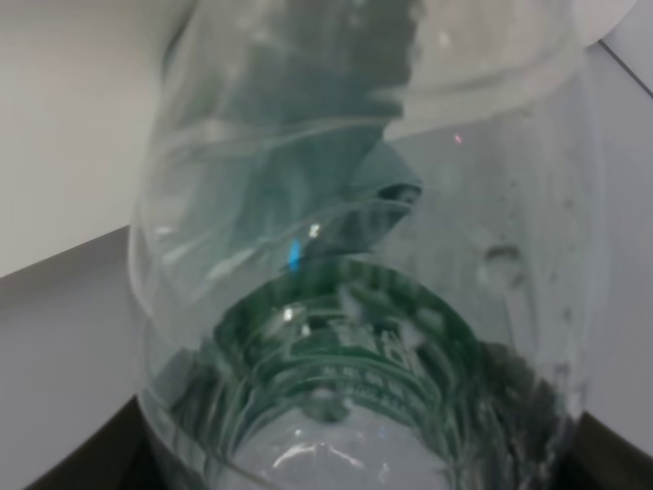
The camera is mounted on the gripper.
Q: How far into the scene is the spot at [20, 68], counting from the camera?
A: Approximately 210 mm
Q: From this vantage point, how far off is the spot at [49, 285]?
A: Approximately 341 mm
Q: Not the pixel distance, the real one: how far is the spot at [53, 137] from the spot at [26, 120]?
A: Approximately 16 mm
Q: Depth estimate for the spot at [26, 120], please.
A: Approximately 231 mm
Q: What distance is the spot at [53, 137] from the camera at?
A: Approximately 246 mm
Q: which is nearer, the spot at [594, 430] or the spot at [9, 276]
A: The spot at [594, 430]
